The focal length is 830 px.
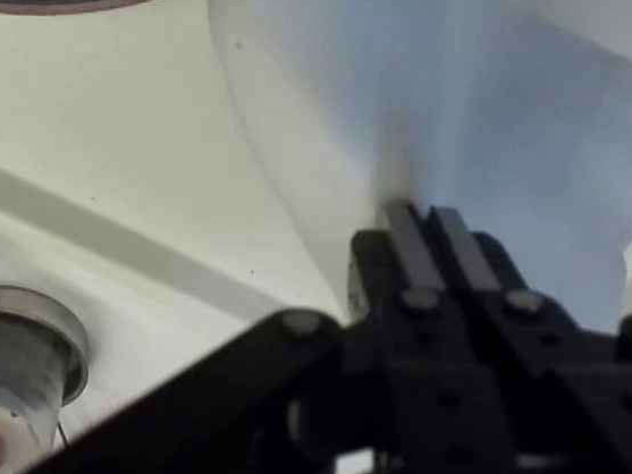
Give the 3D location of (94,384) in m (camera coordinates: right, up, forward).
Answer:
(-0.149, -0.099, 0.561)

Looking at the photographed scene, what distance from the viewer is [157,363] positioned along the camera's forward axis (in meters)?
0.542

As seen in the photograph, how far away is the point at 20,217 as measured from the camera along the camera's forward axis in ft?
1.446

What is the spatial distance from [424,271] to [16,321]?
1.304 ft

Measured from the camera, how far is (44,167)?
438 millimetres

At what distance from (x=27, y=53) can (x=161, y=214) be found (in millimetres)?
115

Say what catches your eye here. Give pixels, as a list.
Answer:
- towel (456,69)

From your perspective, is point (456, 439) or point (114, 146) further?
point (114, 146)

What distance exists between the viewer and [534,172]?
164 millimetres

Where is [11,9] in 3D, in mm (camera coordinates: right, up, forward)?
(-120, 90, 316)

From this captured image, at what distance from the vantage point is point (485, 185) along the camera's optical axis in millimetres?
160

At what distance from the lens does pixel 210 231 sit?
0.465 m

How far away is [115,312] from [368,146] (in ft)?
1.274

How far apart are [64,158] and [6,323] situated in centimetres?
11.5

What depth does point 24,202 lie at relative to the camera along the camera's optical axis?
1.450 feet

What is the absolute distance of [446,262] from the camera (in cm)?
14.8

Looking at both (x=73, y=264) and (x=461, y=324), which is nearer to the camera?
(x=461, y=324)

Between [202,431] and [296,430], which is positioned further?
[296,430]
